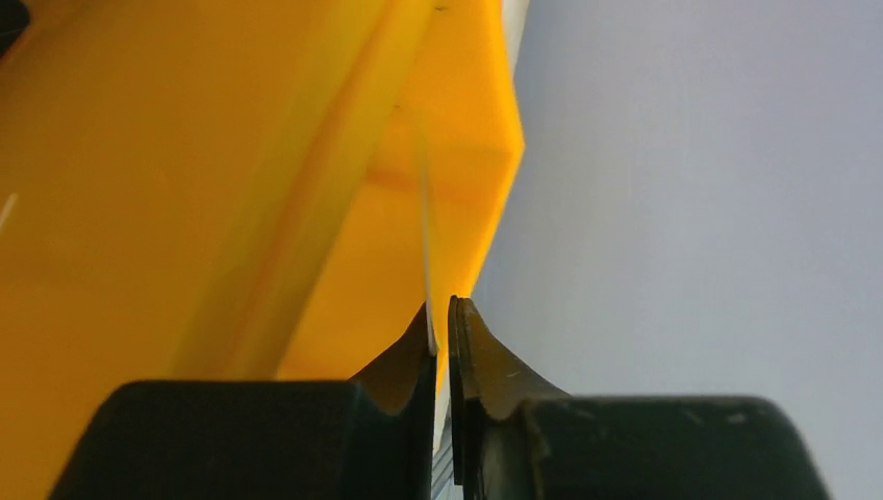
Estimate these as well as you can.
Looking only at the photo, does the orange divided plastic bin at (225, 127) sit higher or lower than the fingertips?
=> higher
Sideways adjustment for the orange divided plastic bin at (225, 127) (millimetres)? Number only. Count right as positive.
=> -36
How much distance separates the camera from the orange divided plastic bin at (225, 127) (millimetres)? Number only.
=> 71
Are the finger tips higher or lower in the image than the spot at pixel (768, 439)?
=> higher
